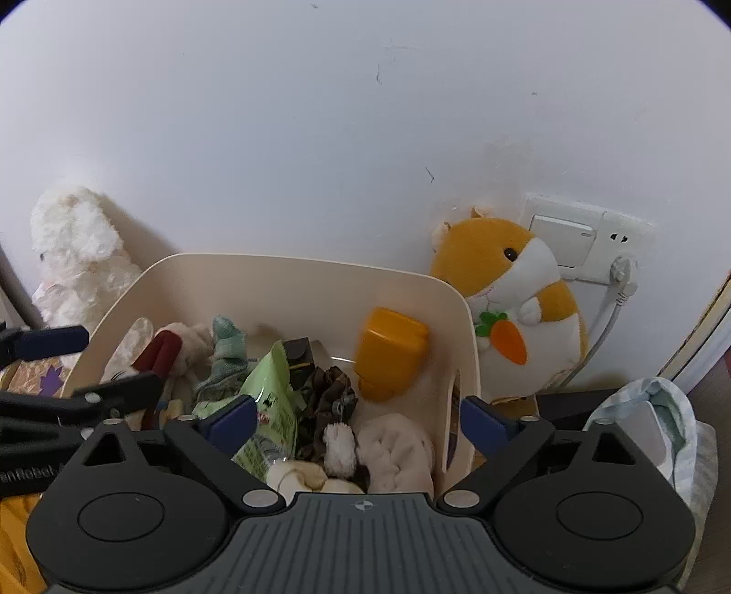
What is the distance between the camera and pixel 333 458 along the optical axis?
0.675 feet

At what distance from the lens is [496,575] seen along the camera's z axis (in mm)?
37

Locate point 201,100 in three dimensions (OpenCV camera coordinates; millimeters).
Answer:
(-133, -173, 204)

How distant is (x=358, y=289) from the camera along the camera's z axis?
262mm

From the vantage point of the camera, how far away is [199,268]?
10.19 inches

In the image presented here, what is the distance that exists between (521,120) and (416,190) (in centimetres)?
10.4

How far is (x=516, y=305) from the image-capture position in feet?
0.74

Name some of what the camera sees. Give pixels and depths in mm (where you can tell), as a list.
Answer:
- orange hamster plush (507, 292): 224 mm
- green snack packet (270, 402): 198 mm
- white plush lamb (77, 255)
- green checked scrunchie (224, 347)
- orange bottle (391, 359): 248 mm
- wall socket (618, 242): 274 mm

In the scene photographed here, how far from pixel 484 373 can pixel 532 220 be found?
139 millimetres

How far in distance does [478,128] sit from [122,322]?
0.33 m

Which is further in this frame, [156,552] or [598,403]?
[598,403]

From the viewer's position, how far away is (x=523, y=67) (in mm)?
180

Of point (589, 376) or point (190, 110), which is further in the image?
point (589, 376)

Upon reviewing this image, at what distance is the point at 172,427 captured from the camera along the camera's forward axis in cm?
7.7

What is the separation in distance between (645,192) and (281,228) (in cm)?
35.9

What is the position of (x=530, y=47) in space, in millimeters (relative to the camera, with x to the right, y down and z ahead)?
(118, -199, 168)

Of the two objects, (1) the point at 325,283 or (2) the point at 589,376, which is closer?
(1) the point at 325,283

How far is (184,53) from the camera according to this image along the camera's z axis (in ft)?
0.56
